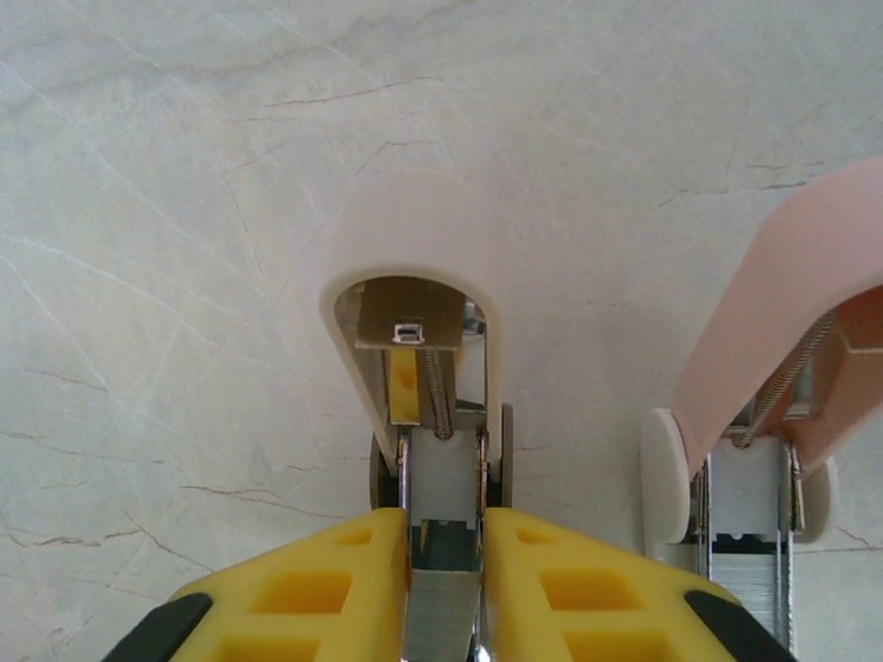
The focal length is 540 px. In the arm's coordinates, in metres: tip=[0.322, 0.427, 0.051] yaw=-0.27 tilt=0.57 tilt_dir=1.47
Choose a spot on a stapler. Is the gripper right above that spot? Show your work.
Stapler: at (414, 228)
Going straight down, the gripper lands at: (451, 519)
Error right in the picture ≈ 0.003 m
Error up in the picture ≈ 0.043 m
Picture right, in the arm's axes = (cos(yaw), sin(yaw)) = (cos(-0.27), sin(-0.27)) = (0.964, -0.267)
Picture up, in the arm's axes = (-sin(yaw), cos(yaw)) = (0.267, 0.964)
Move = error right · picture right + error up · picture up = 0.003 · (0.964, -0.267) + 0.043 · (0.267, 0.964) = (0.014, 0.041) m
New position = tip + move = (0.322, 0.427) + (0.014, 0.041) = (0.336, 0.468) m
Length of the move = √(0.014² + 0.041²) = 0.043 m
Lined up (within 0.02 m)? 0.043 ≥ 0.02, so no
